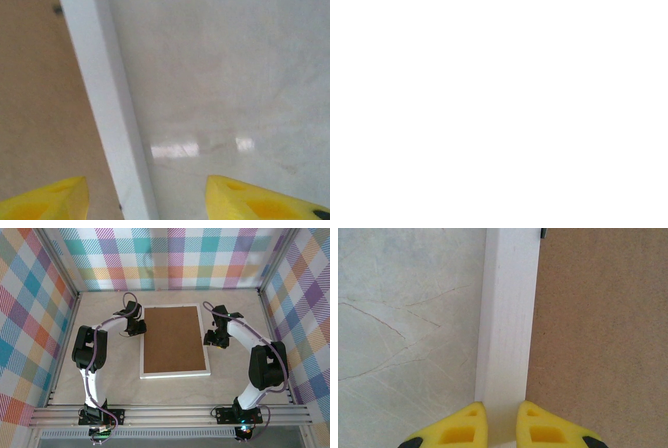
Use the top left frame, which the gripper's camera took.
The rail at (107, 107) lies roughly 7 centimetres from the fingertips.
